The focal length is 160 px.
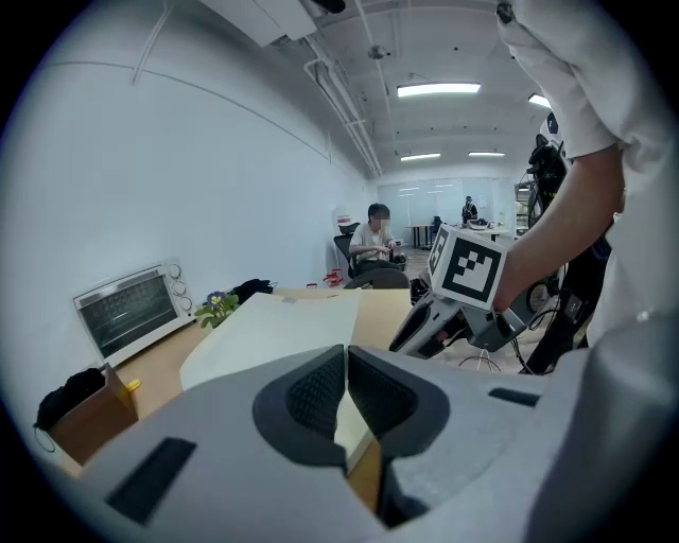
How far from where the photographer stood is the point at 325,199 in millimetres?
2115

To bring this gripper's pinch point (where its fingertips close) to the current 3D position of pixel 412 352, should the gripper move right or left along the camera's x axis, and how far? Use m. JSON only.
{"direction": "right", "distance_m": 0.077}

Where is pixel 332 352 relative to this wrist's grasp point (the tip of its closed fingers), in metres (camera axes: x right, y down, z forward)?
(-0.013, -0.001, -0.018)

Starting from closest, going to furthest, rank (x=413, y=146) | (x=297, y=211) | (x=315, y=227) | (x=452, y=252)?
(x=452, y=252) < (x=297, y=211) < (x=315, y=227) < (x=413, y=146)

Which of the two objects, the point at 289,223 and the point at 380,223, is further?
the point at 380,223

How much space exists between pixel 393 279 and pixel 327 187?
1785 millimetres

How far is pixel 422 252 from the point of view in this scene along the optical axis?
14.195 feet

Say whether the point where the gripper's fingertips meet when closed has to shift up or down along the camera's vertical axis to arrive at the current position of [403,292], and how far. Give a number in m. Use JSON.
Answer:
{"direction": "down", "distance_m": 0.033}

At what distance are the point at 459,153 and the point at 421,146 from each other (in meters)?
1.207

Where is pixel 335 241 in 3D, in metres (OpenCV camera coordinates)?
(-0.075, -0.361, 2.115)

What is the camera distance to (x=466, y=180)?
12.319 ft

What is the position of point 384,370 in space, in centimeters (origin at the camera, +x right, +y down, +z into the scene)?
(2.1, 5.1, 7.0)

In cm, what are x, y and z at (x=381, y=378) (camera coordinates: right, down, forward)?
(2.0, 5.5, 6.9)

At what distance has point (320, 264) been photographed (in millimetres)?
1978

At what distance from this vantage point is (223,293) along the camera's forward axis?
0.361 meters

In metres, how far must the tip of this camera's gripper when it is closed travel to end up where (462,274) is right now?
0.120

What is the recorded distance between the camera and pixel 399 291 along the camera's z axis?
1.832ft

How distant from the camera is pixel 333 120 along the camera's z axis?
7.839 ft

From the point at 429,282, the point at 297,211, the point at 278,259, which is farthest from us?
the point at 297,211

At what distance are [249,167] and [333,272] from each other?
4.333ft

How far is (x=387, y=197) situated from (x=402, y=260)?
2.504 meters

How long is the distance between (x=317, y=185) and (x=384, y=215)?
0.997m

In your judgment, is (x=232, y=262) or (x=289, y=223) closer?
(x=232, y=262)

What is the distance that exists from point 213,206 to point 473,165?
20.067ft

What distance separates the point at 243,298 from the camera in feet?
2.105

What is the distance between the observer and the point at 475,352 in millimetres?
914

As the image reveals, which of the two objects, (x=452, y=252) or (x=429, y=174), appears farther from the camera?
(x=429, y=174)
